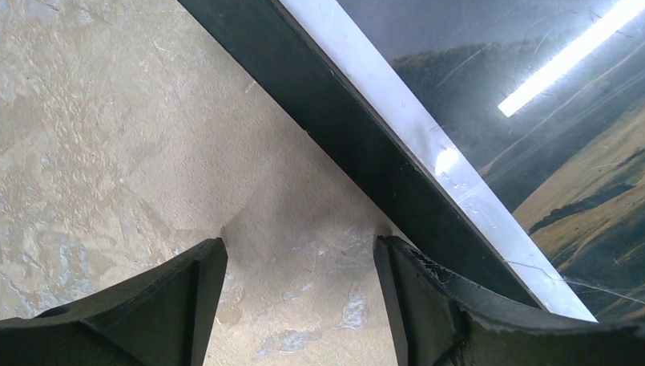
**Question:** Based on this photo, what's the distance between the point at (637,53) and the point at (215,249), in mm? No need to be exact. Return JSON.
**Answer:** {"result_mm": 162}

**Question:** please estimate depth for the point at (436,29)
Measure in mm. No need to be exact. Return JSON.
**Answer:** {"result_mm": 111}

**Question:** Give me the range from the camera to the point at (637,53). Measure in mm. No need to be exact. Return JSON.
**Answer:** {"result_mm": 114}

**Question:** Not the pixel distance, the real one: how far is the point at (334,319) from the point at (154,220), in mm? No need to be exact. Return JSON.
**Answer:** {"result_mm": 96}

